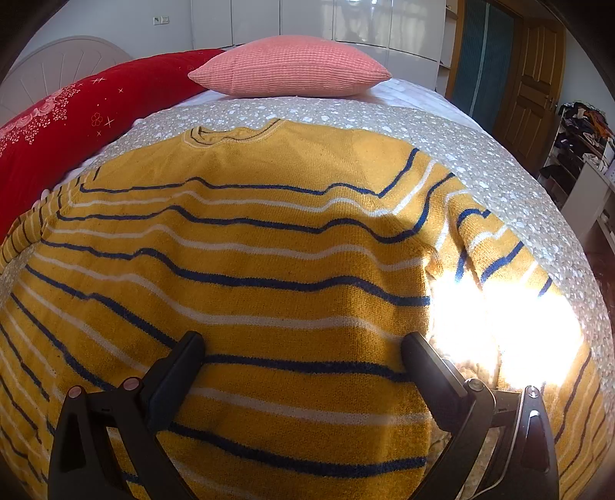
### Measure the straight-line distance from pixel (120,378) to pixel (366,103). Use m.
As the crow flies, pixel (120,378) to pixel (366,103) is 0.487 metres.

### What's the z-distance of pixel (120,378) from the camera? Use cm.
Looking through the camera, pixel (120,378) is about 7.9 centimetres away.

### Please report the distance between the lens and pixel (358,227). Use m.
Pixel (358,227) lies at roughly 0.138 metres from the camera.

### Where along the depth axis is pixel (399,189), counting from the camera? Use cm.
The range from the camera to pixel (399,189) is 16.9 centimetres.

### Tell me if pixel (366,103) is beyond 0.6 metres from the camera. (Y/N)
N

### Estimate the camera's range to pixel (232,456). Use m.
The distance from the camera to pixel (232,456) is 0.066 metres.

